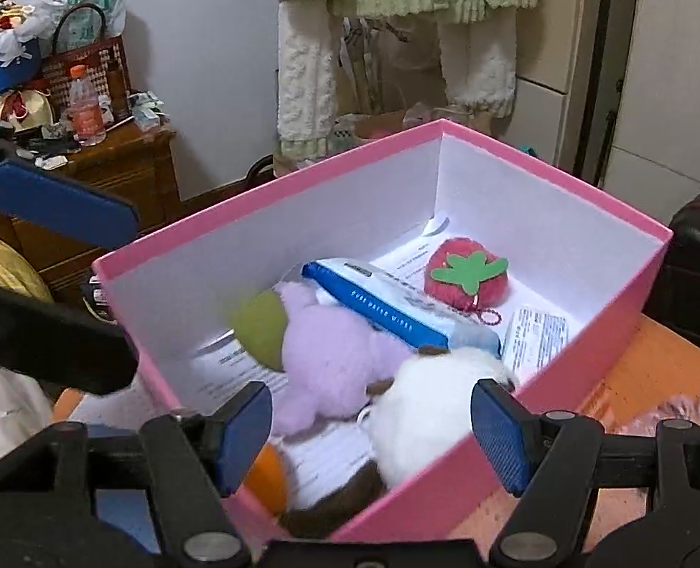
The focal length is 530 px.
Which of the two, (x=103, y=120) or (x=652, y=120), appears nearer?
(x=652, y=120)

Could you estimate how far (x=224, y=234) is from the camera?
12.98 inches

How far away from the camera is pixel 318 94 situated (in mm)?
1001

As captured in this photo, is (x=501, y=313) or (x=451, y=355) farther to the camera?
(x=501, y=313)

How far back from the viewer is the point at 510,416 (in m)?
0.11

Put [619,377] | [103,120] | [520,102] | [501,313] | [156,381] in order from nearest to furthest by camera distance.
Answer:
[156,381] → [619,377] → [501,313] → [103,120] → [520,102]

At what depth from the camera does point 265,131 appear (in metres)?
1.66

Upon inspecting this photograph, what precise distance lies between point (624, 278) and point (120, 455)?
336 mm

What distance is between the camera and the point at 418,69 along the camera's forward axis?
4.477 ft

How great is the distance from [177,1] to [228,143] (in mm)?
485

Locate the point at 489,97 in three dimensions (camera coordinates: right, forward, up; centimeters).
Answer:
(33.2, 120.3, 44.9)

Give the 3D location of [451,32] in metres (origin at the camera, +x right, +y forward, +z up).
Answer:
(0.229, 1.120, 0.577)

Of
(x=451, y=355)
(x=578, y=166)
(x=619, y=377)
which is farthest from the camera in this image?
(x=578, y=166)

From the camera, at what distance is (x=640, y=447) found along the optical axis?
0.09 metres

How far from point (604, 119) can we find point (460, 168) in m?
0.84

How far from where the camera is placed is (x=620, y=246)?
0.33 m

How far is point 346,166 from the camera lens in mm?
371

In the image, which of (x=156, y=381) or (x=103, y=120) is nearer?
(x=156, y=381)

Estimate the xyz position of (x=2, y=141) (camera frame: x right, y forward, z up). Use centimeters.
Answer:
(-12.1, 15.2, 4.8)

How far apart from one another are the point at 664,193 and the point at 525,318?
802mm

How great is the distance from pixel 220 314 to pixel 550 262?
24.3 cm

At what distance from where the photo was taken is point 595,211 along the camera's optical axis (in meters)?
0.33

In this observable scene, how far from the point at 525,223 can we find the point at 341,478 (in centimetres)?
23.0
